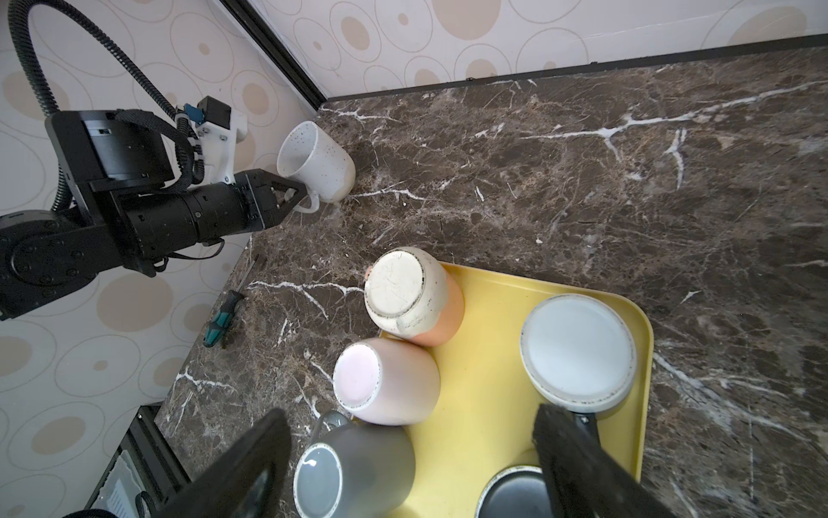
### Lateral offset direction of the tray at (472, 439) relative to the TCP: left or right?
right

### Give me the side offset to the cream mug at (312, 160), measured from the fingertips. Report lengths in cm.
left: 13.7

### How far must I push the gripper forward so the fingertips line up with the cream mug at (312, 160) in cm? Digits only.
35.7

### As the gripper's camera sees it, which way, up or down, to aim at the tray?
down

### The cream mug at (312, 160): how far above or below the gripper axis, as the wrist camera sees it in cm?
up: 1.7

